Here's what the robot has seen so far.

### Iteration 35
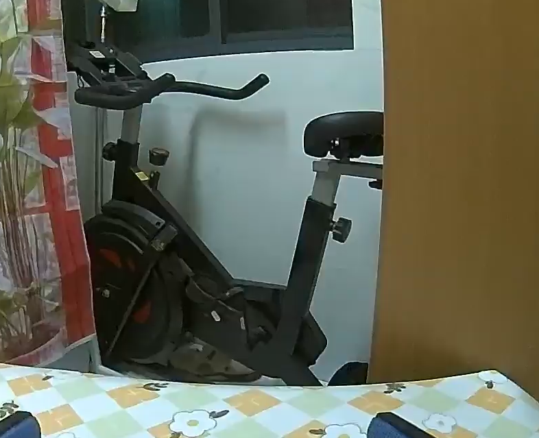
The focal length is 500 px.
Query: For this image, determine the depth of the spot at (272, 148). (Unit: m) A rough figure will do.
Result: 1.4 metres
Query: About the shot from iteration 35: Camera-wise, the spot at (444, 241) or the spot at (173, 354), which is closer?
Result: the spot at (444, 241)
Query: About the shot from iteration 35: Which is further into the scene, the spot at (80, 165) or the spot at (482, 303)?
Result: the spot at (80, 165)

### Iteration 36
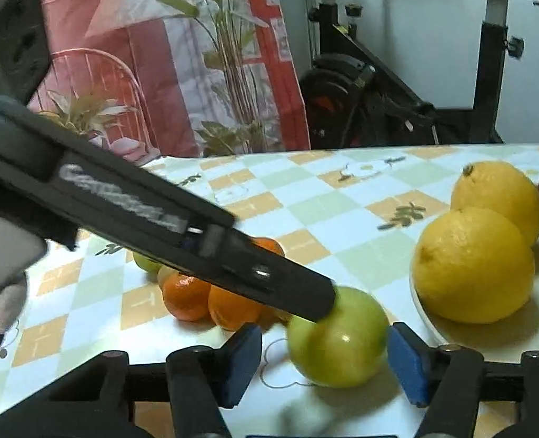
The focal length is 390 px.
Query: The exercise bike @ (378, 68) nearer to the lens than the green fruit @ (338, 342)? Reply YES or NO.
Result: NO
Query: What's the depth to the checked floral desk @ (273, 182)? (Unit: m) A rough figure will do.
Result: 0.4 metres
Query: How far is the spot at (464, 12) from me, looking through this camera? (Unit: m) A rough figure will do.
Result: 1.0 metres
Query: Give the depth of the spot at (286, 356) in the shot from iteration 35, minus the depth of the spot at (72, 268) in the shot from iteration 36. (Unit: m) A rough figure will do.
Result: 0.8 metres
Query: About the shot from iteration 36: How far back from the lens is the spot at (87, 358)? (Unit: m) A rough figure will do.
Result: 0.2 metres
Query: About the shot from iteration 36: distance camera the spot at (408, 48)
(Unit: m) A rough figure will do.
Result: 1.2 metres
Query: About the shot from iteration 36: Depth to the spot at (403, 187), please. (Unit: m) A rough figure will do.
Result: 0.3 metres
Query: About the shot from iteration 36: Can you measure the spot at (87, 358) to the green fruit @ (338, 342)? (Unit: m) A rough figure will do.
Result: 0.2 metres
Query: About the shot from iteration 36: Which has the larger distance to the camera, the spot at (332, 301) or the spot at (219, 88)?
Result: the spot at (219, 88)
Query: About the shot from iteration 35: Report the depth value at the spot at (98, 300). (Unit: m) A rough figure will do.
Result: 1.4 metres
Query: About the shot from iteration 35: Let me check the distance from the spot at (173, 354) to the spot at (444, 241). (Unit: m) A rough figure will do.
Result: 0.9 metres
